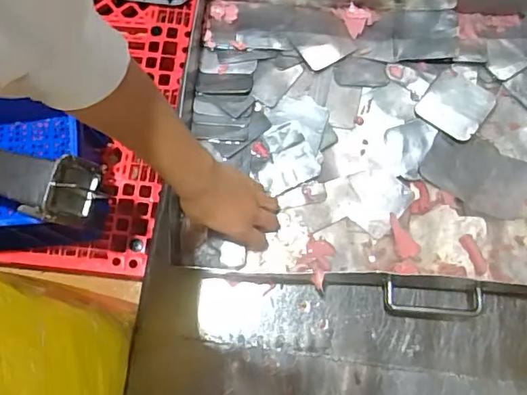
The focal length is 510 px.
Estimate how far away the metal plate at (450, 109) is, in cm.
69.8
